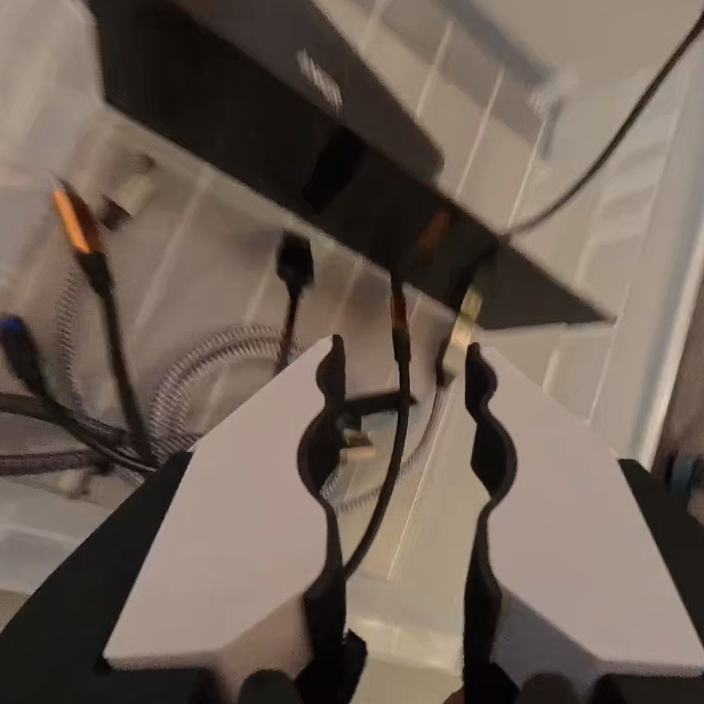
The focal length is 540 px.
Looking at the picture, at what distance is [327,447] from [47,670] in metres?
0.054

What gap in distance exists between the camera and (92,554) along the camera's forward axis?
0.077 meters

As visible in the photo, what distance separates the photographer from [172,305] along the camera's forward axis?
0.213 m

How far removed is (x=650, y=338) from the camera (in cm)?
19.4

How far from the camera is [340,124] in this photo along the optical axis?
16.3 centimetres

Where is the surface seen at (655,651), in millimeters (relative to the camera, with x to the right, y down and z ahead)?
(36, 36, 57)

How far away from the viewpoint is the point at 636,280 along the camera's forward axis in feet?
0.689

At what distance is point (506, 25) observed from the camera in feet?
0.909

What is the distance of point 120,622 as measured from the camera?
0.067 m

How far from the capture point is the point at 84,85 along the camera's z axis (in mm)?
188

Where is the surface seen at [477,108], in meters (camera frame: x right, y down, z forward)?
(0.065, -0.121, 0.281)

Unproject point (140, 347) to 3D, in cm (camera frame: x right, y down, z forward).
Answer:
(-7.6, 0.1, 20.8)

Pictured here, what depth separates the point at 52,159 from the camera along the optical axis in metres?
0.192

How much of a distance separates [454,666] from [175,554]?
166 millimetres
